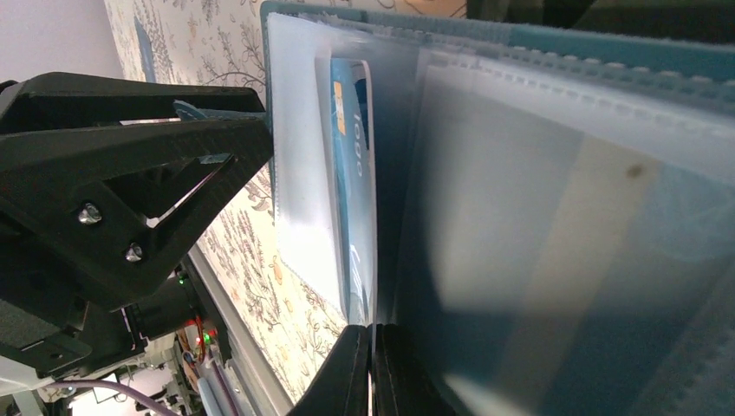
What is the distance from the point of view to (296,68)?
0.12 metres

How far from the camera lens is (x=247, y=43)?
0.16 metres

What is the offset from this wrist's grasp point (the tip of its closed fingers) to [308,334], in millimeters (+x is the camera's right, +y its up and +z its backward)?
(-34, -30, -98)

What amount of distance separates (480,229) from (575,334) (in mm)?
25

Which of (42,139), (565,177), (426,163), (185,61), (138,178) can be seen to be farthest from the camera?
(185,61)

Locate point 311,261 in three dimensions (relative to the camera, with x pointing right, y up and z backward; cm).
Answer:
(-2.1, -1.8, -13.5)

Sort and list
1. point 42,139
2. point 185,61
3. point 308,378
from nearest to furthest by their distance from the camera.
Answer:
point 42,139
point 308,378
point 185,61

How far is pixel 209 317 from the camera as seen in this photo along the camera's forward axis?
39.6cm

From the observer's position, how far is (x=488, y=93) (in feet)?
0.23

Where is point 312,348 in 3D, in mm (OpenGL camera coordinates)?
(-29, -71, -193)

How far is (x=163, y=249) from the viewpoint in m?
0.14

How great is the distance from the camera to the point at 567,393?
0.230ft

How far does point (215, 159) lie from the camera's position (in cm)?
14.6

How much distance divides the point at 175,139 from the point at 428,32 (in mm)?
88

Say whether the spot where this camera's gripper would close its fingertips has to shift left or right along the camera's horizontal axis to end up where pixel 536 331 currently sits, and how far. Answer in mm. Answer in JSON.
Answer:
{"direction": "right", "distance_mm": 31}

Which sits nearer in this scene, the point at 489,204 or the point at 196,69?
the point at 489,204

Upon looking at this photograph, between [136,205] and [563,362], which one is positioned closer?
[563,362]

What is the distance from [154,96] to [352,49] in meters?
0.09

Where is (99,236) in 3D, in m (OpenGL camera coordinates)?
(-0.090, -0.008, -0.123)

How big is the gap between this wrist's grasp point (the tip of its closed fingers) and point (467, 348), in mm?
23

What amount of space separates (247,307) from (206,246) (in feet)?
0.35

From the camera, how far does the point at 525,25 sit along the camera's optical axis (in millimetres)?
60

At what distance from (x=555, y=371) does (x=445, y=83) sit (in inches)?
2.40

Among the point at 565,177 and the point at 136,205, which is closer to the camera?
the point at 565,177

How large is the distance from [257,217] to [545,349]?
16.8 cm

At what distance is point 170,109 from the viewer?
141mm

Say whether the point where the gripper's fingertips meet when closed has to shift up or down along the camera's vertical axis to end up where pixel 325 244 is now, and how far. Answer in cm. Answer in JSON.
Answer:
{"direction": "up", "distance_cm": 2.3}
